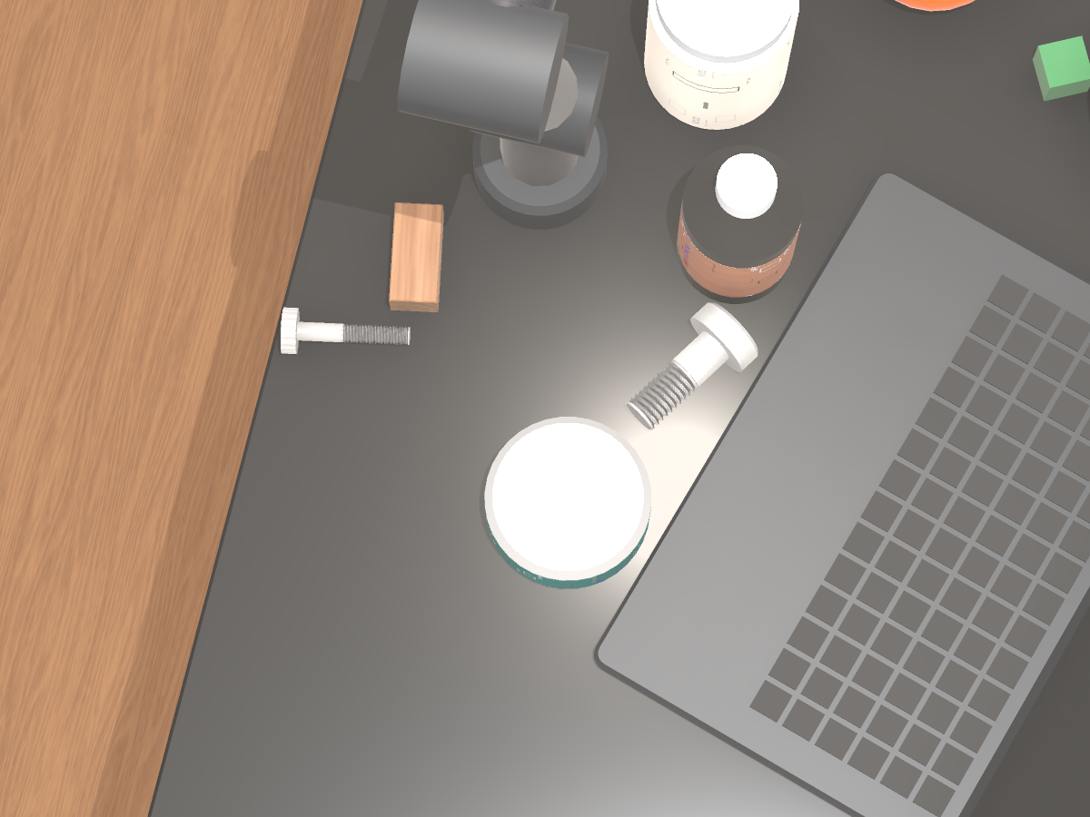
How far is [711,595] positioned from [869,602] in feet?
0.265

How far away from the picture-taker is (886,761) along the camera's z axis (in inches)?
74.74

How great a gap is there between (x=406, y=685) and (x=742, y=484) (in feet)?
0.660

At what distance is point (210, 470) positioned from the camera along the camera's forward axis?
262.4cm

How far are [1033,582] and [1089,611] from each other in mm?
33

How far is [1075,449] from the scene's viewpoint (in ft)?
6.336

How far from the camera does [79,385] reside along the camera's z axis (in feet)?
8.651

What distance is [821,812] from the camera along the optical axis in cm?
190.5

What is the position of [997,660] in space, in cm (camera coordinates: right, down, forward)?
(23.0, 12.8, 190.8)

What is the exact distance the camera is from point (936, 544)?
6.302ft

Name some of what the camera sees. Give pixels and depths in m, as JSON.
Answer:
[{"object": "laptop", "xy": [894, 534], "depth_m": 1.922}, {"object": "can", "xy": [568, 502], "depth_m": 1.903}]

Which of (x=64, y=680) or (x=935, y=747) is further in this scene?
(x=64, y=680)

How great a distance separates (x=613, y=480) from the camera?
1.906m

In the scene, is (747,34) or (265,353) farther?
(265,353)

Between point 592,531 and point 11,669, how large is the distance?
2.645 ft

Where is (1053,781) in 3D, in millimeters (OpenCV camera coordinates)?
(250, 184, 1846)

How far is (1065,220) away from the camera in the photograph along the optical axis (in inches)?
77.59
